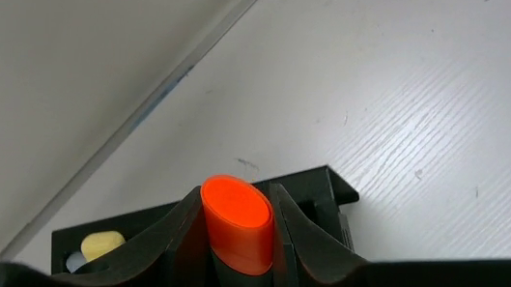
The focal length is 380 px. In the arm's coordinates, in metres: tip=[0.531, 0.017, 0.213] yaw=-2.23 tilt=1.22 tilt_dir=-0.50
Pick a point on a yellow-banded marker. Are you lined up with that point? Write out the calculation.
Yellow-banded marker: pixel (96, 243)
Where the gripper would land if lowered vertically: (240, 194)
Offset right in the picture ≈ -0.100 m
Offset up in the picture ≈ -0.015 m
Picture right, in the arm's axes = (cos(yaw), sin(yaw)) = (cos(-2.23), sin(-2.23)) = (-0.612, -0.790)
Picture up, in the arm's axes = (-sin(yaw), cos(yaw)) = (0.790, -0.612)
Move = offset right × picture right + offset up × picture up = -0.100 × (-0.612, -0.790) + (-0.015) × (0.790, -0.612) = (0.049, 0.088) m
New position = tip + move = (0.531, 0.017) + (0.049, 0.088) = (0.580, 0.105) m
Length of the move = √(0.049² + 0.088²) = 0.101 m
Lined up (within 0.02 m)? 0.101 ≥ 0.02, so no
